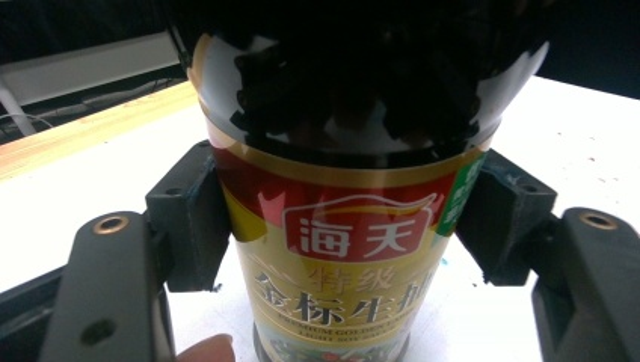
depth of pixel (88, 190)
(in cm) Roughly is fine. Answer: roughly 26 centimetres
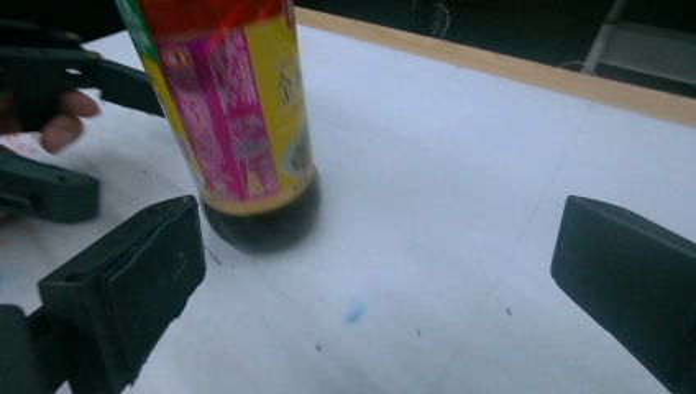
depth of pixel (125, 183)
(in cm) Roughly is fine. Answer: roughly 24 centimetres
